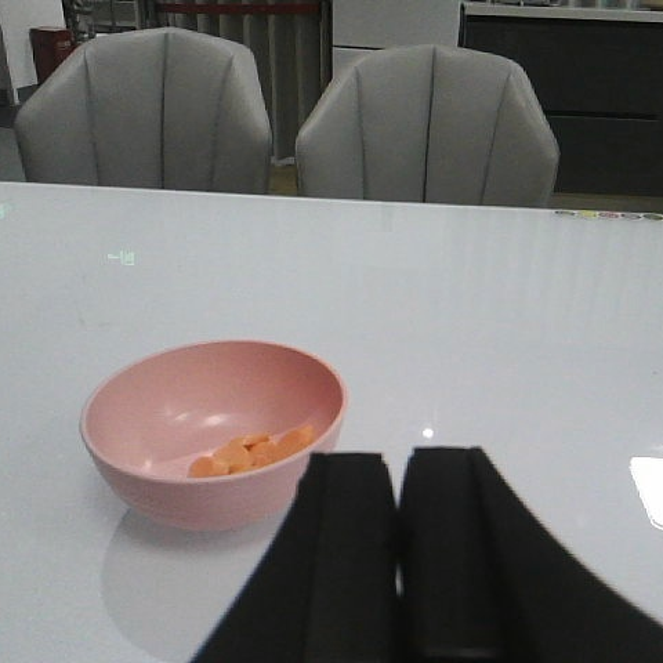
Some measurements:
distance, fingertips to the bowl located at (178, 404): 289 mm
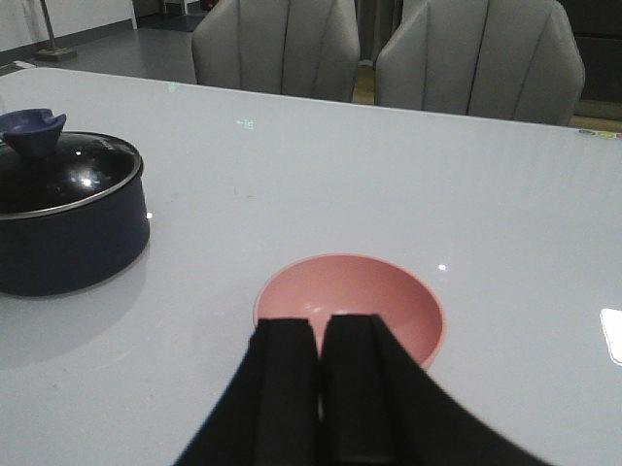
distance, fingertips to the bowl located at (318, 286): 281 mm
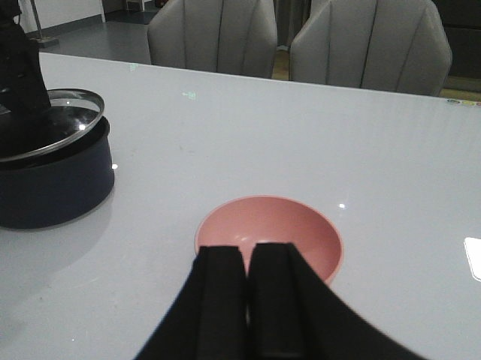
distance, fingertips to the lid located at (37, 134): 379 mm
